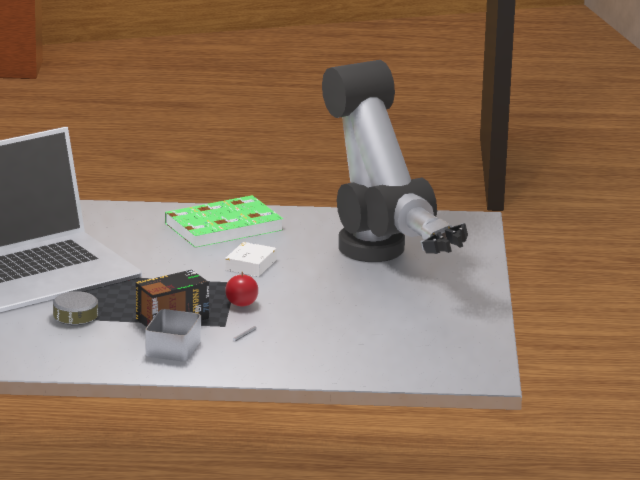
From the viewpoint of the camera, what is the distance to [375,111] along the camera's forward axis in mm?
5067

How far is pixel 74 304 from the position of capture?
4822 millimetres

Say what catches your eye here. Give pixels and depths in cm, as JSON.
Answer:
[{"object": "bin", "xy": [173, 335], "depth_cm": 467.5}]

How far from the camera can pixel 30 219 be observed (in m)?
5.129

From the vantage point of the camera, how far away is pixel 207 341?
4.771 metres

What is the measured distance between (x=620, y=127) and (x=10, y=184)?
3060 mm

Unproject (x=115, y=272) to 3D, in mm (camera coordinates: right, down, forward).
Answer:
(-400, 64, 5016)

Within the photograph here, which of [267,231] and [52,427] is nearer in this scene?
[267,231]

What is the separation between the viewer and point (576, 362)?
625.7cm

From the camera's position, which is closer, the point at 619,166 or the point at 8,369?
the point at 8,369

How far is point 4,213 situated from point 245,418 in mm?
1071

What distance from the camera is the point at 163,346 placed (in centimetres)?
468.9

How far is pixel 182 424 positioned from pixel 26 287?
105.6 cm

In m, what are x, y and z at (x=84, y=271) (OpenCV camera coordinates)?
(-0.461, 0.062, 5.017)

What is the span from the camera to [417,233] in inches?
195.75

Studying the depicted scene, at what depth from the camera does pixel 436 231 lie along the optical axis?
4.902 metres

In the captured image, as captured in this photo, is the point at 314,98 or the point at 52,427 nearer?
the point at 52,427

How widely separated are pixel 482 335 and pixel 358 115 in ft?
1.781
